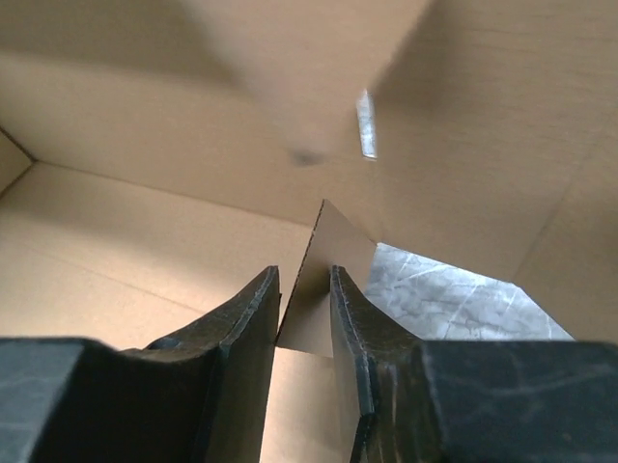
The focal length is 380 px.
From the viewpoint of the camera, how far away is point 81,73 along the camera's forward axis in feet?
0.541

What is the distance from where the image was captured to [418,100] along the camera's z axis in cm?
11.6

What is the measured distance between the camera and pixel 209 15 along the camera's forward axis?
11.5cm

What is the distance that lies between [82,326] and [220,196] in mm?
107

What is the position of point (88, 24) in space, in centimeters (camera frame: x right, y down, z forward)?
(-8.4, -7.5, 13.8)

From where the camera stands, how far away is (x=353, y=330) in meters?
0.084

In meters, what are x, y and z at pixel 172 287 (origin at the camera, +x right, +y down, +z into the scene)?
(-0.082, 0.033, 0.215)

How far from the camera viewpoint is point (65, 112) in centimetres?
19.9

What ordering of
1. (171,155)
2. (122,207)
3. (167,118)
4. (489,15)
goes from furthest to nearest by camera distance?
(122,207), (171,155), (167,118), (489,15)

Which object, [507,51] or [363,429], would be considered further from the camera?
[507,51]

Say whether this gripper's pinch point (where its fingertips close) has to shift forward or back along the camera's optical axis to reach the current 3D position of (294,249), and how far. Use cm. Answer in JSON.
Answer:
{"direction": "forward", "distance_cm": 6.7}

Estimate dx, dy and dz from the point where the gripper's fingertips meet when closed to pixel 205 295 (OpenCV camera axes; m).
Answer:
(-0.057, 0.018, 0.062)

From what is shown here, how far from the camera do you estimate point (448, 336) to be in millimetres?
221

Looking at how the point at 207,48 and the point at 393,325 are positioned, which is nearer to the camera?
the point at 393,325

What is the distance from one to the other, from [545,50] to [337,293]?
0.267 ft

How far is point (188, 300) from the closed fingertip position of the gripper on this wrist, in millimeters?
92

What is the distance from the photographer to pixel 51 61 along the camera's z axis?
0.165 metres

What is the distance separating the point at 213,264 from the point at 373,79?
0.145 metres

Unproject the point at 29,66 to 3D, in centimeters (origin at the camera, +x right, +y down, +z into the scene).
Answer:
(-13.3, -7.6, 17.4)

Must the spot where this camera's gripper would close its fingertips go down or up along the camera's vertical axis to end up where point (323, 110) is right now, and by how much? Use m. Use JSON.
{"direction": "up", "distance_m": 0.060}

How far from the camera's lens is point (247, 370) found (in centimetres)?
8.7

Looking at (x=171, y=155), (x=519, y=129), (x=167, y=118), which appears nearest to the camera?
(x=519, y=129)

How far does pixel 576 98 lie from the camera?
9.7cm

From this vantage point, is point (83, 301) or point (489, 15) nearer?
point (489, 15)

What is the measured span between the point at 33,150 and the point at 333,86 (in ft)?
0.796

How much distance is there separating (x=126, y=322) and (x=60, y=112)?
0.390ft
